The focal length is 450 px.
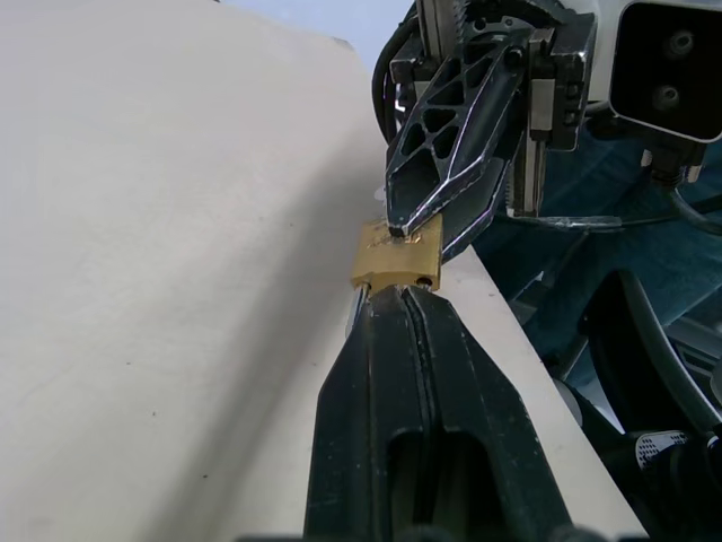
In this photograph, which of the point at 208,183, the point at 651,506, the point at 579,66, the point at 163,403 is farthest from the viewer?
the point at 651,506

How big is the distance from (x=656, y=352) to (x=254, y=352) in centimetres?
45.6

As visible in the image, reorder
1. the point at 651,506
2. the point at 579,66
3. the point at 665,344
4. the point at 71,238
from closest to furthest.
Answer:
the point at 579,66 → the point at 71,238 → the point at 651,506 → the point at 665,344

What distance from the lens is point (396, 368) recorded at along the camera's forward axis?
67mm

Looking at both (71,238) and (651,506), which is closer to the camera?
(71,238)

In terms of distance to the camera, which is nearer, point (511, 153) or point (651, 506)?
point (511, 153)

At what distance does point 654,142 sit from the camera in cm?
15.8

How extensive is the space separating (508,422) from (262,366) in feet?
0.461

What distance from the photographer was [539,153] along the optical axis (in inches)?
6.16

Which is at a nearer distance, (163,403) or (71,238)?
(163,403)

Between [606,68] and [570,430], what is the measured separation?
0.172m

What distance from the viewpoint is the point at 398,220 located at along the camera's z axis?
110 mm

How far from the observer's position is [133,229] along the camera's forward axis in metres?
0.213

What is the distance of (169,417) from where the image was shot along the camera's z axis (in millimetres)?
156

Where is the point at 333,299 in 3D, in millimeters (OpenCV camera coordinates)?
(-14, 14, 232)

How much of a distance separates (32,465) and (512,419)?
14.3cm

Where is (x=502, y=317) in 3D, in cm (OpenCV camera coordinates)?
(8.8, 2.8, 27.8)

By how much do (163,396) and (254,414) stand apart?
3.4 cm

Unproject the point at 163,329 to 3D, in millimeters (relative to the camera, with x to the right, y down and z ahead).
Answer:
(-81, 23, 180)

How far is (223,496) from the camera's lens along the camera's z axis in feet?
0.477

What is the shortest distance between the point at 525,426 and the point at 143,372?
0.146 metres

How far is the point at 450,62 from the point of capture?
0.134 meters

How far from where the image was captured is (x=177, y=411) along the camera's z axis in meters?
0.159
